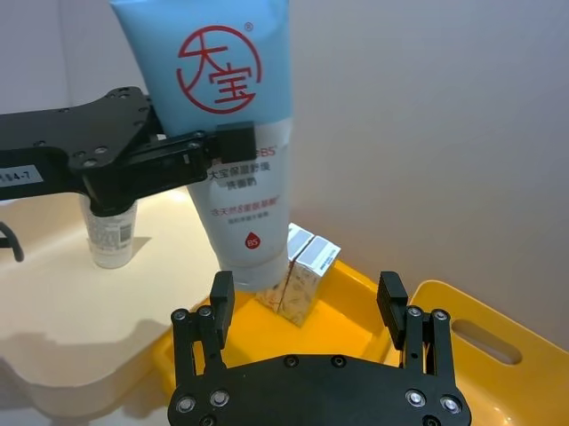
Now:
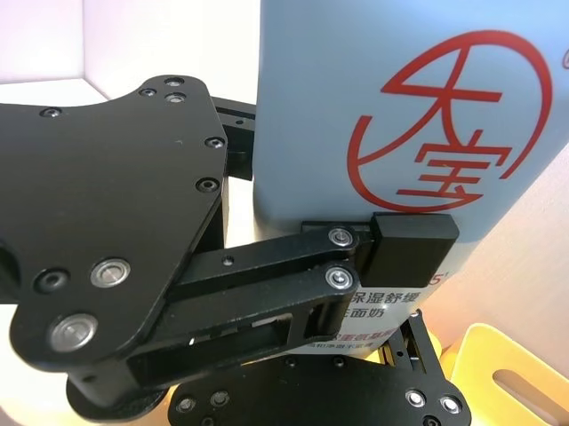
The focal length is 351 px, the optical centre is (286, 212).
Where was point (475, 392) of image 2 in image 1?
hidden
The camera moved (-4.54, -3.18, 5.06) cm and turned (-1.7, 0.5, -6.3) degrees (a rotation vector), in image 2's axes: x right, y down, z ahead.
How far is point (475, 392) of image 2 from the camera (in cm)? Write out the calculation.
Same point in image 1: hidden, so can't triangulate
Depth: about 39.6 cm
